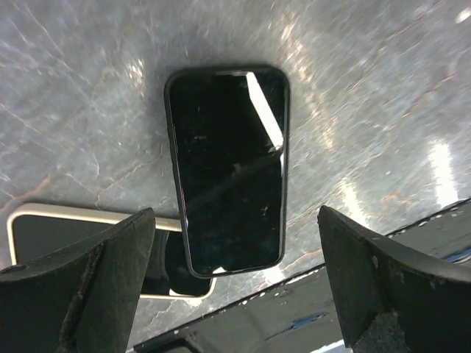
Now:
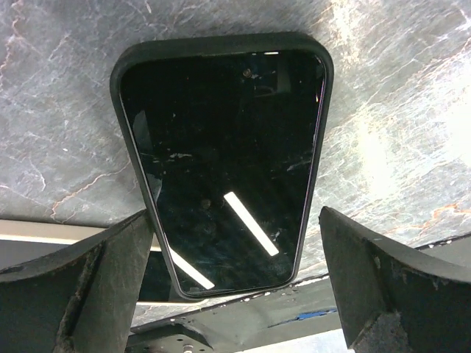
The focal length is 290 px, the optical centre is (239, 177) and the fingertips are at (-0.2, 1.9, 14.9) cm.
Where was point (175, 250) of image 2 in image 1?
[191, 223]
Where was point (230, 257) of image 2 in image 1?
[231, 231]
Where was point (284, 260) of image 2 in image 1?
[272, 237]
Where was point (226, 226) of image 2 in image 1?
[229, 198]
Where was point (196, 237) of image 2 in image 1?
[207, 209]
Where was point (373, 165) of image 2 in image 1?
[329, 157]
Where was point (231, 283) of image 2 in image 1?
[232, 261]
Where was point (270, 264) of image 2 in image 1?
[262, 240]
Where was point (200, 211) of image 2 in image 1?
[211, 184]
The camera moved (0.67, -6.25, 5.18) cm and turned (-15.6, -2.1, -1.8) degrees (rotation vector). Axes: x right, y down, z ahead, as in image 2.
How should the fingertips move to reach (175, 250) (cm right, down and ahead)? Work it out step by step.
Same point in image 1: (191, 223)
Lens distortion: small
Corrected for the turn = (191, 223) rotated by (15.6, 2.1, 1.8) degrees = (202, 142)
Parallax in y = 142 − 250 = -108 px
Pixels from centre = 142 − 177 = -35 px
Depth = (focal length × move down − pixels from centre × move ahead) / parallax = (290 × (-6.25) − (-35) × 5.18) / (-108) = (-1812.5 − (-181.3)) / (-108) = -1631.2 / (-108) = 15.1 cm
Right of the camera = (x − centre x) × depth / focal length = (175 − 239) × 15.1 / 290 = -3.3 cm
Down from the camera = (y − centre y) × depth / focal length = (250 − 177) × 15.1 / 290 = 3.8 cm
From the fingertips = (right, down, depth) − fingertips = (-3.3, 3.8, 15.1) − (-0.2, 1.9, 14.9) = (-3.1, 1.9, 0.2) cm
Between the fingers? maybe
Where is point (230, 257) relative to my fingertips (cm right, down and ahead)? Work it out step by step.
Same point in image 1: (231, 231)
Lens distortion: small
Corrected for the turn = (231, 231) rotated by (15.6, 2.1, 1.8) degrees = (241, 151)
Parallax in y = 151 − 257 = -106 px
Pixels from centre = 151 − 177 = -26 px
Depth = (focal length × move down − pixels from centre × move ahead) / parallax = (290 × (-6.25) − (-26) × 5.18) / (-106) = (-1812.5 − (-134.68)) / (-106) = -1677.82 / (-106) = 15.8 cm
Right of the camera = (x − centre x) × depth / focal length = (230 − 239) × 15.8 / 290 = -0.5 cm
Down from the camera = (y − centre y) × depth / focal length = (257 − 177) × 15.8 / 290 = 4.4 cm
From the fingertips = (right, down, depth) − fingertips = (-0.5, 4.4, 15.8) − (-0.2, 1.9, 14.9) = (-0.3, 2.5, 0.9) cm
Between the fingers? no
